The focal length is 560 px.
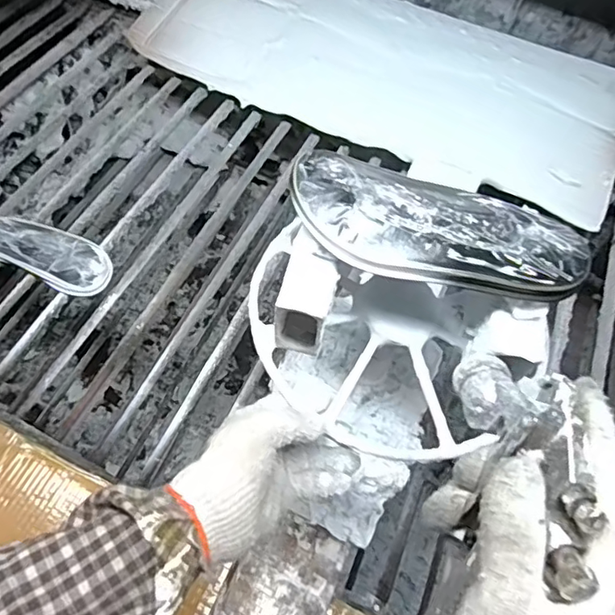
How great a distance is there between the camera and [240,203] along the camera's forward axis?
145.1 centimetres

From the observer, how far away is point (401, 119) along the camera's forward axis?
1.027 metres

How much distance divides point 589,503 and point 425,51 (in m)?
1.077

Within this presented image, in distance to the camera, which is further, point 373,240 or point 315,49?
point 315,49

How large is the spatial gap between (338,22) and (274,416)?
1018 millimetres

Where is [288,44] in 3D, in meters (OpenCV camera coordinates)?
(-0.040, -0.544, 1.132)

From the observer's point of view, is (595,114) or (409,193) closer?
(409,193)

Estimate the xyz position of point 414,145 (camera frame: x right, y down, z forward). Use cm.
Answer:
(19.1, -29.0, 99.9)

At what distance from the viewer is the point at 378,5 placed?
1225mm

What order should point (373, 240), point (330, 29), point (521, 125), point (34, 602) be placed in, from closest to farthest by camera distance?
1. point (34, 602)
2. point (373, 240)
3. point (521, 125)
4. point (330, 29)

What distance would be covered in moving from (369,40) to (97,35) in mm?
612

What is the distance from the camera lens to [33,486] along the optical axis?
65.8 cm

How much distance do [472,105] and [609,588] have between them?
3.070 ft

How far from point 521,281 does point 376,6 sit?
1.022m

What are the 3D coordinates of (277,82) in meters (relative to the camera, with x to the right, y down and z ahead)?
(-0.060, -0.449, 1.094)

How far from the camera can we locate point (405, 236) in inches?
17.11

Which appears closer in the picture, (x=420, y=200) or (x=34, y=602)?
(x=34, y=602)

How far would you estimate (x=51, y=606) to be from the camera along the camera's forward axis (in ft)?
1.159

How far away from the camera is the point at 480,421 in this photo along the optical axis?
0.319m

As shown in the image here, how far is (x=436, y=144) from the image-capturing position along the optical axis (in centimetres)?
98.4

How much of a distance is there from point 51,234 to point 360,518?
0.633 metres

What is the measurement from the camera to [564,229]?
0.450 m

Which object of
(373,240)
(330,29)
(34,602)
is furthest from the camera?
(330,29)
